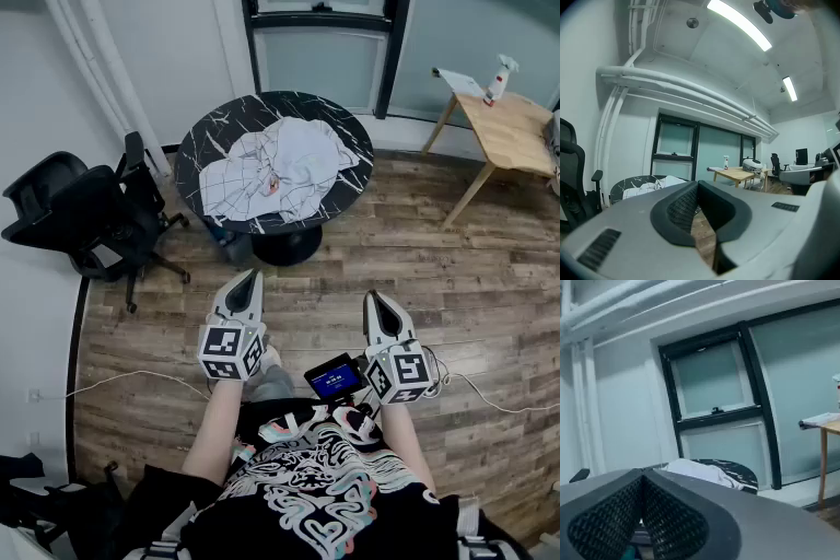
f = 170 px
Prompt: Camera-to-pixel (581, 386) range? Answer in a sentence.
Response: It's about 139 cm away.

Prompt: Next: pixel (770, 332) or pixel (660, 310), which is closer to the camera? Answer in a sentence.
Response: Pixel (660, 310) is closer.

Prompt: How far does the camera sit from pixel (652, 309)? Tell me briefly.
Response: 135 cm from the camera.

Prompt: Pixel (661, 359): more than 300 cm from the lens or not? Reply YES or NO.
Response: NO

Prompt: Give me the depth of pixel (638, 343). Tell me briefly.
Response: Estimated at 150 cm.

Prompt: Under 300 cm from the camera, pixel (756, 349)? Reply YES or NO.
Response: YES

